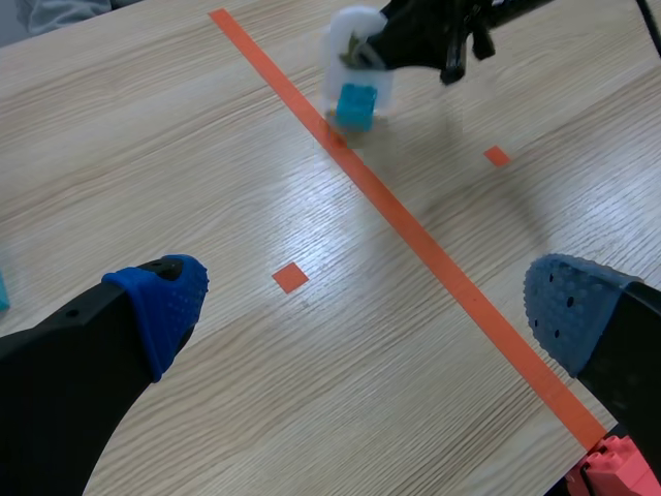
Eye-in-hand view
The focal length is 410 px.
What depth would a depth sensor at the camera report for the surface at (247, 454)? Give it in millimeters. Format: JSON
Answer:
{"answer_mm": 252}
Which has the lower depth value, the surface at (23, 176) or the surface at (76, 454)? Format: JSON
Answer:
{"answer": "surface at (76, 454)"}
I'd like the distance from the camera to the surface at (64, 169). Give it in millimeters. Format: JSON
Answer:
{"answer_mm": 342}
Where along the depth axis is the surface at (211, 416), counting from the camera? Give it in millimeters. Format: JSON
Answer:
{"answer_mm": 261}
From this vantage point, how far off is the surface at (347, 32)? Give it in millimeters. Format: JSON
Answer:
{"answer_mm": 302}
